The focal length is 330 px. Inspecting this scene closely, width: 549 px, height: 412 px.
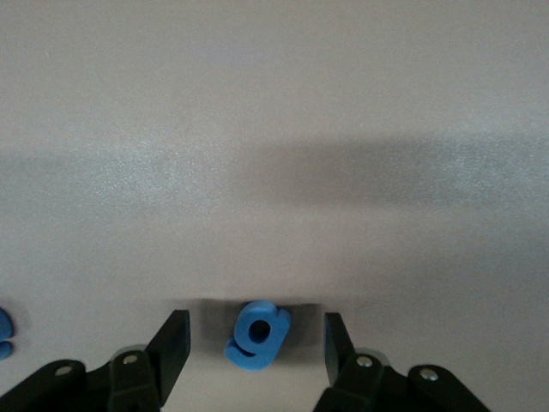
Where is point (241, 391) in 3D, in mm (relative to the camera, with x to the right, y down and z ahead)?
(-18, 93, 168)

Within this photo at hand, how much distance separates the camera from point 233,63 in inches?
5.93

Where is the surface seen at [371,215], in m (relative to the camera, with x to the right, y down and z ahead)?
(0.044, 0.002, 0.154)

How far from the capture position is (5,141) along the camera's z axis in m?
0.162

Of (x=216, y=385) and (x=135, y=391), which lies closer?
(x=135, y=391)

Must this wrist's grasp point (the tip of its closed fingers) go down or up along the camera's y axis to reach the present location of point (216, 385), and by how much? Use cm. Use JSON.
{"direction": "down", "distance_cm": 2.8}

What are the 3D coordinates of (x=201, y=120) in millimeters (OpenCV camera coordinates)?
(-35, -41, 154)

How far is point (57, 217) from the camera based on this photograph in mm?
164

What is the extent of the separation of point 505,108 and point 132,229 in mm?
181

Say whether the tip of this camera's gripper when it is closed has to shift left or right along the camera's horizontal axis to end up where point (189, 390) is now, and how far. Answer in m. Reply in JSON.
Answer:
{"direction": "left", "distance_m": 0.035}

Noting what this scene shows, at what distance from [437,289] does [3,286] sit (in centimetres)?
21.8

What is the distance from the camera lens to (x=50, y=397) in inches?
3.63

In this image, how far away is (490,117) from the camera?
0.146 m

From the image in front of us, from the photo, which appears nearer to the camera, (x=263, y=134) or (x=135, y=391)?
(x=135, y=391)

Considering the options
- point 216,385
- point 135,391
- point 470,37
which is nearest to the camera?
point 135,391

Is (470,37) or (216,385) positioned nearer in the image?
(470,37)

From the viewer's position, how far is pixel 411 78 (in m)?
0.147

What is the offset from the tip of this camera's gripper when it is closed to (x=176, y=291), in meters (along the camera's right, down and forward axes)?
(-0.040, -0.022, 0.000)

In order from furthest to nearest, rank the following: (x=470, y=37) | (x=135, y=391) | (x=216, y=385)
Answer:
(x=216, y=385) > (x=470, y=37) > (x=135, y=391)

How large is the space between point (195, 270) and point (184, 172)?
48 mm

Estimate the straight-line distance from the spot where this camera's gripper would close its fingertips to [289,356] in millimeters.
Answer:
20

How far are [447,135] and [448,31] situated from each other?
0.045 metres

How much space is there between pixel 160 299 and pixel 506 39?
0.198 meters

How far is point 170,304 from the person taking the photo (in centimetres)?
16.6

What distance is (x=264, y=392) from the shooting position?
168 mm

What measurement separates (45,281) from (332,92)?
0.170m

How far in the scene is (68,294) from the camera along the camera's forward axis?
169mm
